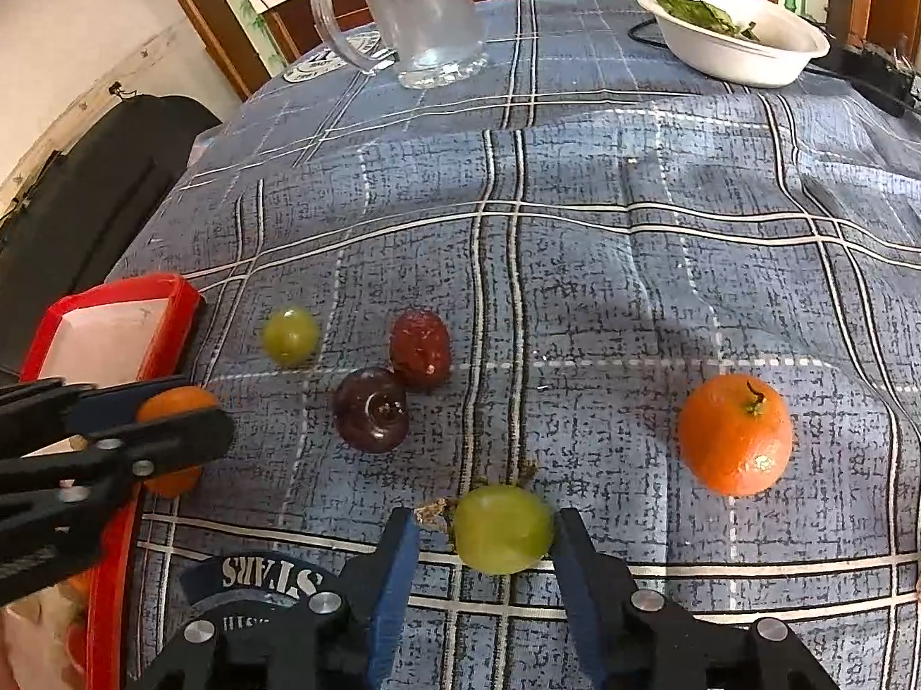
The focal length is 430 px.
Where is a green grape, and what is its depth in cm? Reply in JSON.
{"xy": [503, 537], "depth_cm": 11.1}
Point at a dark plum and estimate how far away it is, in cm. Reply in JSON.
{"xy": [371, 410], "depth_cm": 13.6}
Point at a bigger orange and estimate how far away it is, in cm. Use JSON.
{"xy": [736, 434], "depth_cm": 10.1}
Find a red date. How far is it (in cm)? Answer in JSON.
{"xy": [418, 346], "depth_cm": 14.7}
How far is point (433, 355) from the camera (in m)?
0.146
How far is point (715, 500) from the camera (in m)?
0.118
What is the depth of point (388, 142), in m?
0.196
